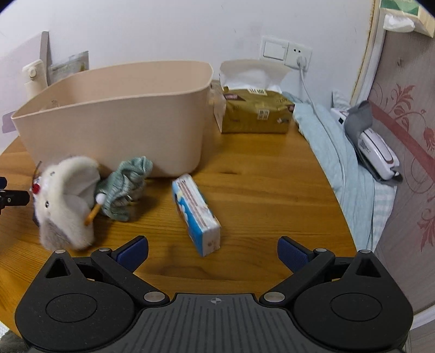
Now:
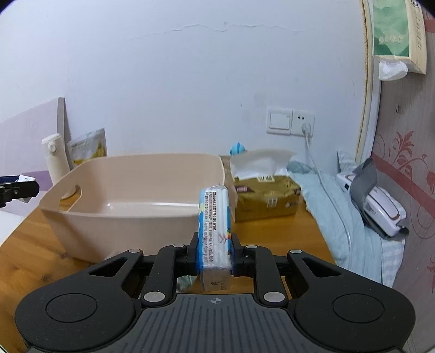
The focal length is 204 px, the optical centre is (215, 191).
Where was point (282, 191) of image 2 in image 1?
[275, 105]
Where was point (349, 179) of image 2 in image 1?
[344, 114]
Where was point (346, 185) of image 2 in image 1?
[340, 119]
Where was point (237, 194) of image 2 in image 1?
[226, 100]
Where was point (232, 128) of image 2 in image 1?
[223, 52]
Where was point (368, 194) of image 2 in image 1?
[363, 132]
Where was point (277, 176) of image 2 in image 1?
[270, 91]
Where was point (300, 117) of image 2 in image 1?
[296, 50]
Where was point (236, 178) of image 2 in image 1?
[226, 87]
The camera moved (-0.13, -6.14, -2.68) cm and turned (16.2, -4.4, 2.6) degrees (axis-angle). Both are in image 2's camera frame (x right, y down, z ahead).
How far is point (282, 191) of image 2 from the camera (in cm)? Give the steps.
Match in image 1: (275, 105)
Lens distortion: too large to triangulate
Depth by eye ≈ 37.2 cm
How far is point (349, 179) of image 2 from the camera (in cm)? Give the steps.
Match in image 1: (344, 114)
Lens distortion: too large to triangulate
Depth by eye ≈ 48.3 cm
